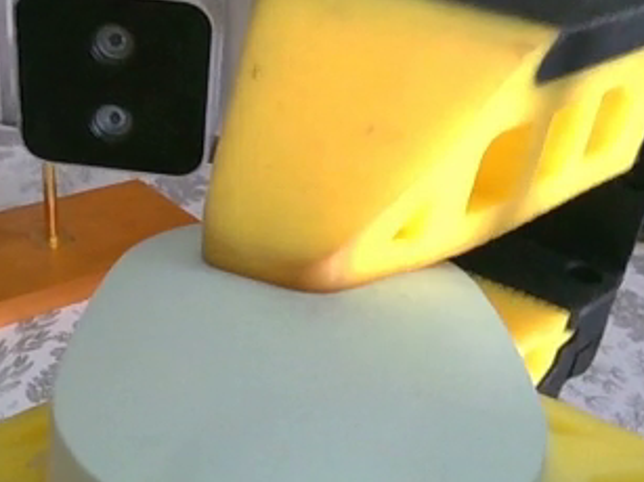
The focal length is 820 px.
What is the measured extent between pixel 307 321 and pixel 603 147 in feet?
0.164

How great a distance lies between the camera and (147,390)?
0.205 feet

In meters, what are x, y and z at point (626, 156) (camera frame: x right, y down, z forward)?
(0.040, -0.011, 0.108)

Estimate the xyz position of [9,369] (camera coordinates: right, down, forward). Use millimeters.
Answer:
(-178, 72, 467)

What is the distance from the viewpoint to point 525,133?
8.6 cm

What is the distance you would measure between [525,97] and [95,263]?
50.0cm

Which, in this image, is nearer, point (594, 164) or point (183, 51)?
point (594, 164)

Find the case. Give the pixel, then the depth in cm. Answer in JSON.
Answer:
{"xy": [294, 432], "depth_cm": 5.9}

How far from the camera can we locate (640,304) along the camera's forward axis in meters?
0.601

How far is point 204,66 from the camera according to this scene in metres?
0.161

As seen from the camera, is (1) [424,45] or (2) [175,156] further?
(2) [175,156]

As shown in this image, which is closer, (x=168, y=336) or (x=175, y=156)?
(x=168, y=336)

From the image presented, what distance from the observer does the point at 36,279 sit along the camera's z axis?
522 mm

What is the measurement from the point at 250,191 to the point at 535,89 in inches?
1.18

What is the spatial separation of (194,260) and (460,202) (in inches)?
1.09

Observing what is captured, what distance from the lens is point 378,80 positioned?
7.9 cm

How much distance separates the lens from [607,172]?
0.107m

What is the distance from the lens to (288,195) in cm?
7.8
